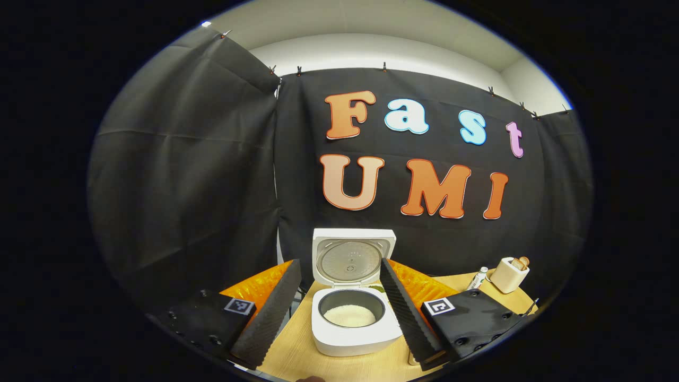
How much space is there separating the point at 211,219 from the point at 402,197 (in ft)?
2.782

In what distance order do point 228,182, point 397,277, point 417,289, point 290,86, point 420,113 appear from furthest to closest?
point 290,86 → point 420,113 → point 228,182 → point 397,277 → point 417,289

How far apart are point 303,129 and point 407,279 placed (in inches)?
38.51

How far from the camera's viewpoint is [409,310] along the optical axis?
6.8 cm

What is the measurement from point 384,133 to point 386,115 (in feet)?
0.399

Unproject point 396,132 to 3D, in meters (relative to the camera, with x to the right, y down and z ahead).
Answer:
(0.290, -0.344, 0.770)

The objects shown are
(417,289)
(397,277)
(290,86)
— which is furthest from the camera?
(290,86)

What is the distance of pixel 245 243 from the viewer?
0.694 metres

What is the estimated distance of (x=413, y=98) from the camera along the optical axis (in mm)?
723

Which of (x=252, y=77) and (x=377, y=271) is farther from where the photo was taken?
(x=252, y=77)

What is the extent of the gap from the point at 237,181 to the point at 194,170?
23.8 centimetres

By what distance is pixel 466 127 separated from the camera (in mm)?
660

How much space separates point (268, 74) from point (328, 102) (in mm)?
458

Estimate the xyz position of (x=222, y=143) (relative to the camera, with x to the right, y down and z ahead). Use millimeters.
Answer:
(-464, -226, 536)

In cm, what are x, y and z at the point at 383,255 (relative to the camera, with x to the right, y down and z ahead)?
(13.8, 21.7, 47.8)

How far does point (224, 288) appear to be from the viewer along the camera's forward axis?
502mm

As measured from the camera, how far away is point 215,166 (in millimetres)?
516

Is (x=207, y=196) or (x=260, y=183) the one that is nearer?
(x=207, y=196)

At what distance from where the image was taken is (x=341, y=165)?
2.821 ft

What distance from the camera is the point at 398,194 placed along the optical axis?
2.620 ft

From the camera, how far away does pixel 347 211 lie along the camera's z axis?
34.78 inches

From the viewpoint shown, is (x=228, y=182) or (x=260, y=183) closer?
(x=228, y=182)

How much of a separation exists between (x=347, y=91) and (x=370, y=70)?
0.239 m
